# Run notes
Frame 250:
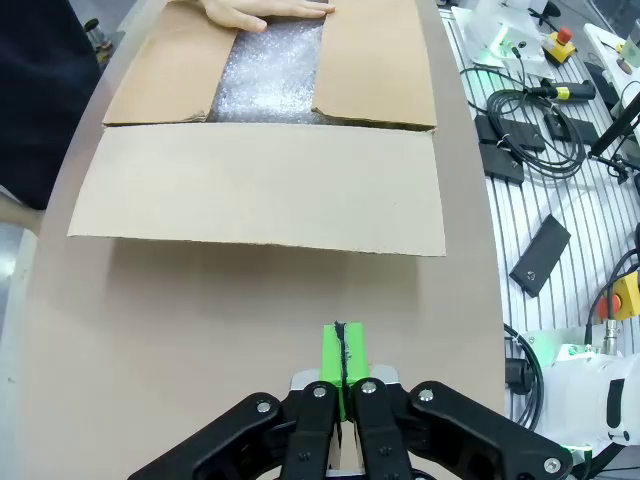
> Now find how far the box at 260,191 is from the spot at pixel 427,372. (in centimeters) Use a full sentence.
As the crow flies, the spot at pixel 427,372 to the box at 260,191 is 24.0 cm.
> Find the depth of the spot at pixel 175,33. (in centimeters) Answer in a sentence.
The distance from the camera to the spot at pixel 175,33 comes out to 38.8 cm.
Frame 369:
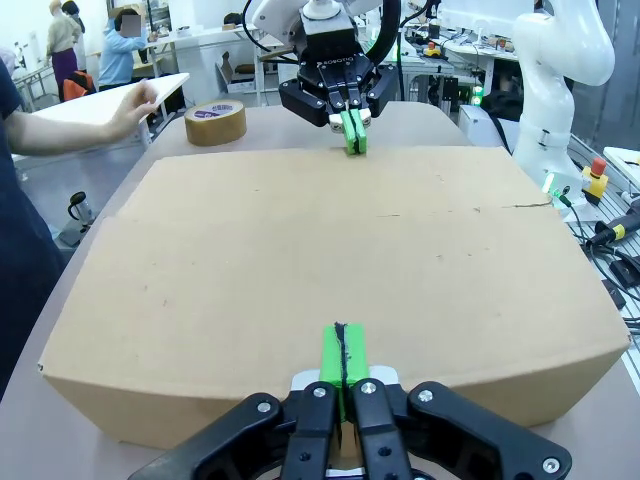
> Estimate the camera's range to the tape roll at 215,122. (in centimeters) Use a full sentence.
Along the camera's viewing axis, the tape roll at 215,122 is 58.3 cm out.
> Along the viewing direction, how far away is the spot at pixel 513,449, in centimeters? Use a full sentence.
From the viewpoint of this photo, the spot at pixel 513,449 is 7.6 cm away.
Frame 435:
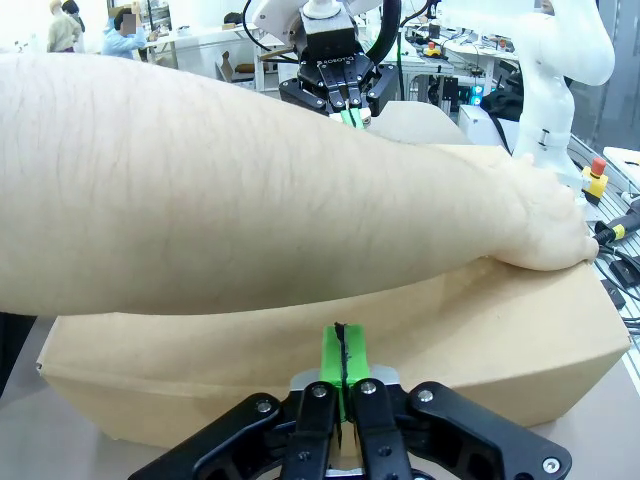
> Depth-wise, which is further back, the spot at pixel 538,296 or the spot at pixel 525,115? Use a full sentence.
Of the pair the spot at pixel 538,296 and the spot at pixel 525,115, the one farther out is the spot at pixel 525,115.
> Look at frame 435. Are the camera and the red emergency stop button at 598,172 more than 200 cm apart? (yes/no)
no
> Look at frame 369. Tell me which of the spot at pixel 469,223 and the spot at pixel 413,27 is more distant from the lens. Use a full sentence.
Given the spot at pixel 469,223 and the spot at pixel 413,27, the farther one from the lens is the spot at pixel 413,27.
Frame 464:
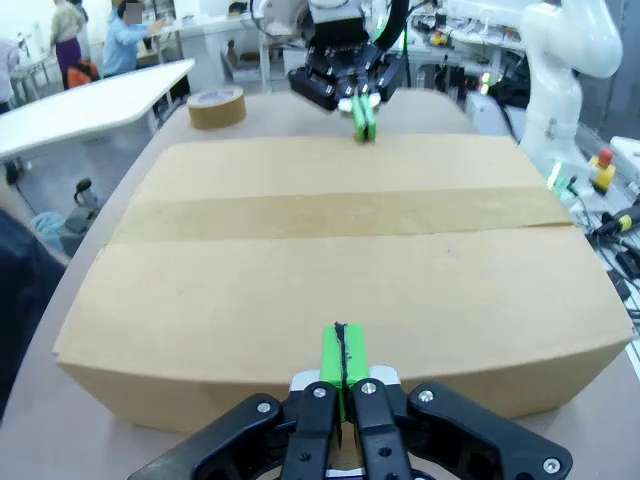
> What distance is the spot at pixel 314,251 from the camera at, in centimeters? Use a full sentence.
The range from the camera to the spot at pixel 314,251 is 21.6 cm.
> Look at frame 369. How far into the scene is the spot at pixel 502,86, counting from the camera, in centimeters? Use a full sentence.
The depth at the spot at pixel 502,86 is 200.8 cm.
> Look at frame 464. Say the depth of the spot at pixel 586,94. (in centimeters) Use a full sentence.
The spot at pixel 586,94 appears at a camera distance of 268.5 cm.
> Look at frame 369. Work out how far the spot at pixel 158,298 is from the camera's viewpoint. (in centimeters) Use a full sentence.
The z-distance from the camera to the spot at pixel 158,298 is 19.2 cm.
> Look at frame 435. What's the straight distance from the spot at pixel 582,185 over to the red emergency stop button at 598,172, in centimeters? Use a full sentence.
The direct distance between the spot at pixel 582,185 and the red emergency stop button at 598,172 works out to 5.4 cm.
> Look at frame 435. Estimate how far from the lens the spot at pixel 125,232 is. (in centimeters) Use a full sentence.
Judging by eye, the spot at pixel 125,232 is 9.1 cm from the camera.
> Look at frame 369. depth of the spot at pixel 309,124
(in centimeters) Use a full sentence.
Seen from the camera, the spot at pixel 309,124 lies at a depth of 65.8 cm.
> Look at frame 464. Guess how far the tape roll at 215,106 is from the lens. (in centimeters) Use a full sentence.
The tape roll at 215,106 lies at roughly 59.0 cm from the camera.
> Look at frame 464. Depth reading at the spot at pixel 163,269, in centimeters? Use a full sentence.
Along the camera's viewing axis, the spot at pixel 163,269 is 21.0 cm out.
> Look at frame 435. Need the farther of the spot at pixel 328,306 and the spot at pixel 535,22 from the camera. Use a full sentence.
Comparing how far the spot at pixel 328,306 and the spot at pixel 535,22 are from the camera, the farther is the spot at pixel 535,22.
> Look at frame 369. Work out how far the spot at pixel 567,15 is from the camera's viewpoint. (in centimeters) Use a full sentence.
Judging by eye, the spot at pixel 567,15 is 41.5 cm from the camera.
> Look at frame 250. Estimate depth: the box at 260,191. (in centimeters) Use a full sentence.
Looking through the camera, the box at 260,191 is about 29.1 cm away.
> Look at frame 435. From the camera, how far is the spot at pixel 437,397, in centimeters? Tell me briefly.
The depth of the spot at pixel 437,397 is 10.3 cm.
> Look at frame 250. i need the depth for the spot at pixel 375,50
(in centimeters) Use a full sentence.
Measured from the camera, the spot at pixel 375,50 is 36.1 cm away.
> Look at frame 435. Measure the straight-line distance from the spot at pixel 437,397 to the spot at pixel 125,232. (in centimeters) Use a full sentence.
The distance from the spot at pixel 437,397 to the spot at pixel 125,232 is 10.6 cm.
